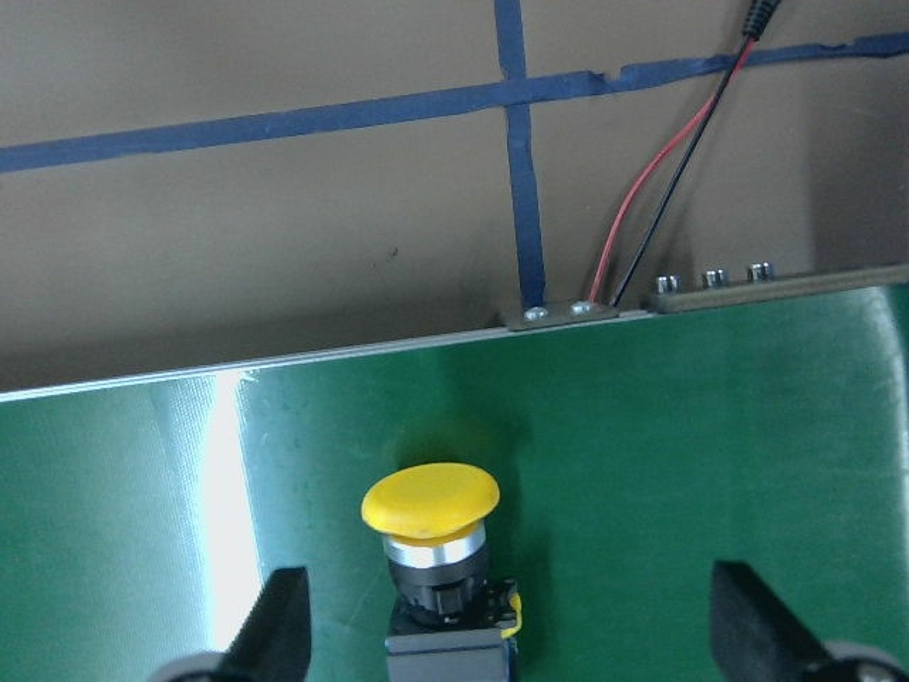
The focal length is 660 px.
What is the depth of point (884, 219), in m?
0.260
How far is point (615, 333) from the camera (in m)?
0.201
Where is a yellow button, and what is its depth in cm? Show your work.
Location: (431, 500)
Edges: (363, 511), (499, 492)
Size in pixels = √((499 - 363)² + (511 - 492)²) = 137 px
True size ≈ 4.2 cm
Depth = focal length × true size / size in pixels = 660 × 4.2 / 137 = 20.2 cm
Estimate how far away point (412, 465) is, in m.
0.211
